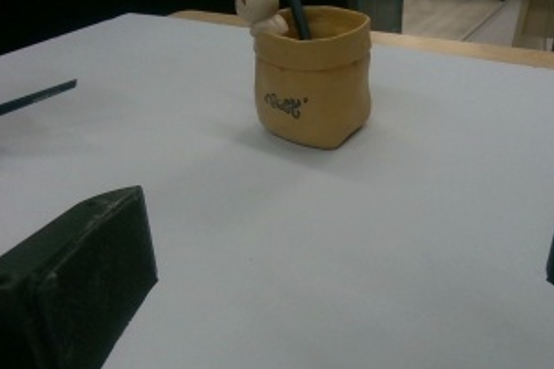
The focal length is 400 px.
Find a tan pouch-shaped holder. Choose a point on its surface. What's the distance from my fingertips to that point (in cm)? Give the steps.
Where the fingertips would meet: at (353, 232), depth: about 11.2 cm
Tan pouch-shaped holder: at (312, 96), depth: about 25.7 cm
Ahead = object depth - fingertip depth = 25.7 - 11.2 = 14.5 cm
Right of the fingertips: about -1.5 cm
Down from the fingertips: about -7.9 cm
Straight-line distance = sqrt(ahead^2 + right^2 + down^2) = sqrt(14.5^2 + (-1.5)^2 + (-7.9)^2) = 16.6 cm
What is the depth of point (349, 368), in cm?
15.9
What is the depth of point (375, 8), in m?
1.812
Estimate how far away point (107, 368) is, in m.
0.169
